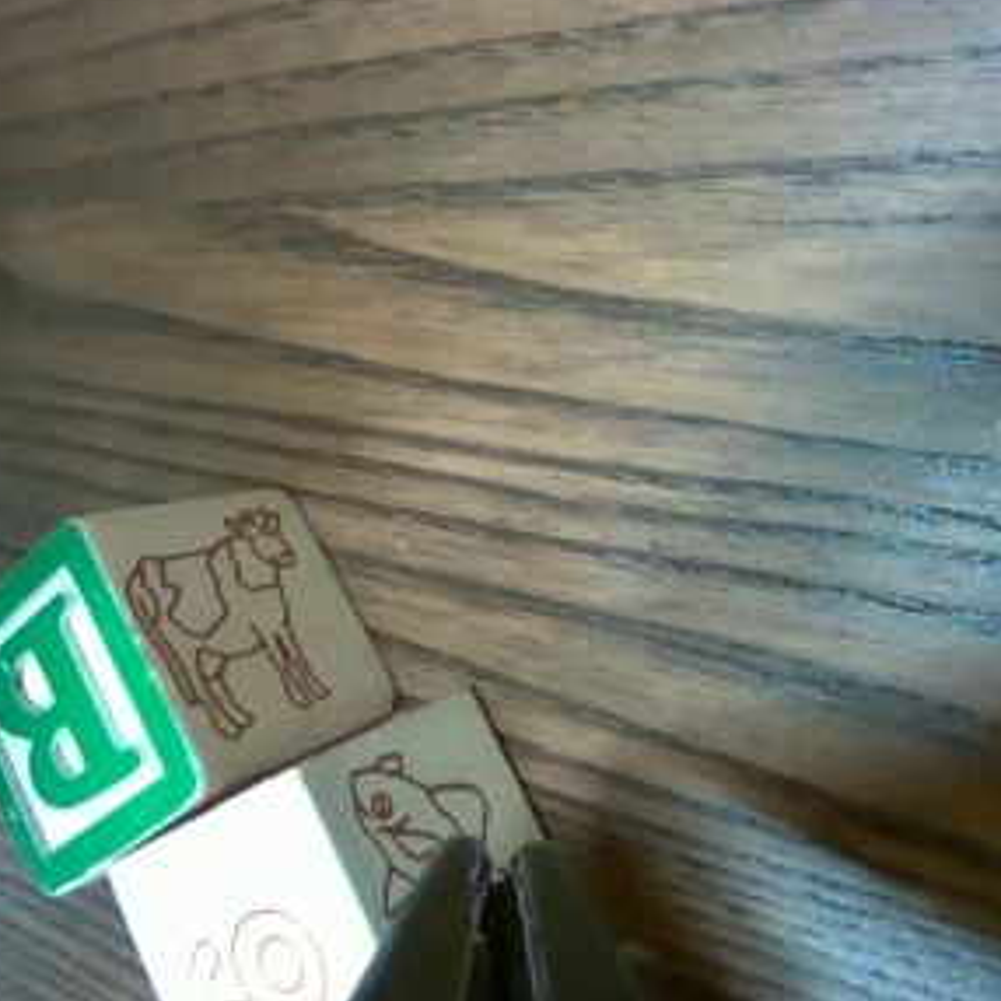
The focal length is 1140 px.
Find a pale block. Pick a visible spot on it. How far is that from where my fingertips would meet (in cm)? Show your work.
Where the fingertips would meet: pixel (491, 902), depth ≈ 9.5 cm
Pale block: pixel (260, 897), depth ≈ 10.0 cm
Forward = object depth - fingertip depth = 10.0 - 9.5 = 0.5 cm
Right of the fingertips ≈ -2.0 cm
Down from the fingertips ≈ 0.1 cm
Straight-line distance = √(forward² + right² + down²) = √(0.5² + (-2.0)² + 0.1²) = 2.1 cm
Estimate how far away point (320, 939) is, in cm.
9.6
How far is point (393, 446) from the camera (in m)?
0.125
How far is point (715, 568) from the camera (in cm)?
10.7
